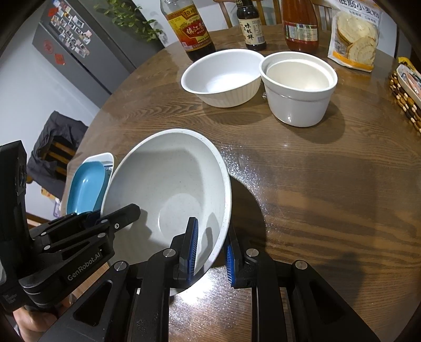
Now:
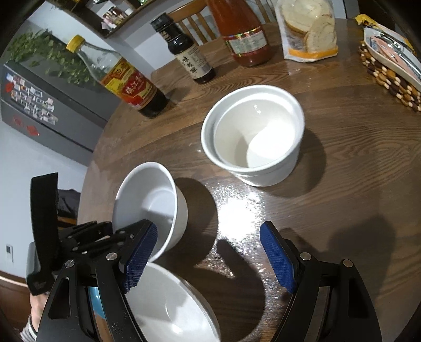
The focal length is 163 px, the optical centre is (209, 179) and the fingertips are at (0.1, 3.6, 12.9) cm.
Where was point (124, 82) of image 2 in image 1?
[188, 22]
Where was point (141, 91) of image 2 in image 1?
[199, 36]
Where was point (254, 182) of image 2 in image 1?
[285, 114]
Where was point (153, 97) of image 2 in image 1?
[206, 46]
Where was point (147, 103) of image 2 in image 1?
[199, 48]
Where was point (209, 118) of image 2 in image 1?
[266, 60]
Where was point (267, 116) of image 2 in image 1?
[307, 81]
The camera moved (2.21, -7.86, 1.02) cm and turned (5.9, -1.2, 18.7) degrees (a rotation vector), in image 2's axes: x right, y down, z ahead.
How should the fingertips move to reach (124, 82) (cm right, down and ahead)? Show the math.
Same point in image 1: (188, 22)
Lens distortion: too large to triangulate
Depth ≈ 21.5 cm
Right of the camera ≈ -14.6 cm
Down from the camera ≈ -16.8 cm
Offset = (right, down, depth) - fingertips = (-14.6, -16.8, 21.5) - (0.1, 3.6, 12.9) = (-14.7, -20.4, 8.6) cm
Between the fingers? no
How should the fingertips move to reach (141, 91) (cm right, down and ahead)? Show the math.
Same point in image 1: (199, 36)
Lens distortion: too large to triangulate
Depth ≈ 24.7 cm
Right of the camera ≈ -12.4 cm
Down from the camera ≈ -16.1 cm
Offset = (right, down, depth) - fingertips = (-12.4, -16.1, 24.7) - (0.1, 3.6, 12.9) = (-12.5, -19.7, 11.8) cm
Between the fingers? no
